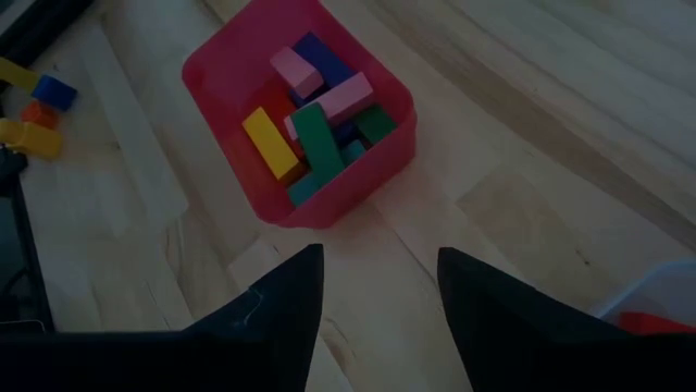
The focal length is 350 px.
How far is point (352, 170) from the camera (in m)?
0.222
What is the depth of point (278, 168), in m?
0.298
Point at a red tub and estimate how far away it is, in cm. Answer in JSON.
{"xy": [233, 81], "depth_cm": 33.2}
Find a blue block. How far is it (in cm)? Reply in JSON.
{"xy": [54, 93], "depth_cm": 44.5}
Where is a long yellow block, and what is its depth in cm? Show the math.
Pixel: (281, 159)
Edge pixels: (261, 154), (283, 139)
Size in pixels = sqrt((283 - 261)^2 + (154 - 139)^2) = 27 px
Actual size: about 2.4 cm
Depth = focal length * actual size / size in pixels = 350 * 2.4 / 27 = 31.1 cm
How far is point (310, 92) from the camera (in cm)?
29.6
